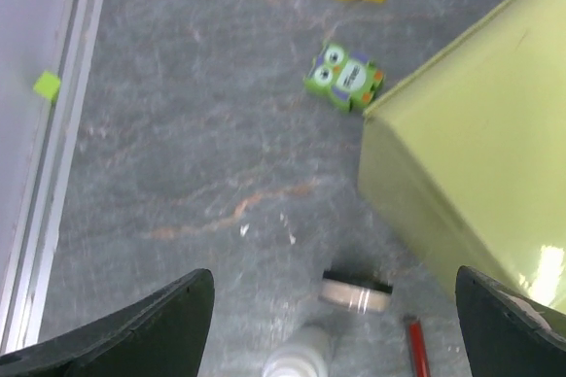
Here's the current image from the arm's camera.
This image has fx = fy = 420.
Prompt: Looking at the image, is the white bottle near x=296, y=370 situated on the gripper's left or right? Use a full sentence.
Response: To line up with the white bottle near x=296, y=370, the gripper must shift left.

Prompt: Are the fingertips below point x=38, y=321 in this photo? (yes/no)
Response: No.

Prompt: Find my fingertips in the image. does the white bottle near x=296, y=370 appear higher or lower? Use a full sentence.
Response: In the image, the white bottle near x=296, y=370 appears lower than the fingertips.

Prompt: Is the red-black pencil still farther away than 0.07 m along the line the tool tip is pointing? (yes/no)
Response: yes

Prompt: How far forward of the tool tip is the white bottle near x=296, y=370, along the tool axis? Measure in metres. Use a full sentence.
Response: The white bottle near x=296, y=370 lies ahead of the gripper tips, along the gripper axis, by 0.009 m.

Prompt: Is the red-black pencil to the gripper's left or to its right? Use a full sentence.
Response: Relative to the gripper, the red-black pencil is on the right.

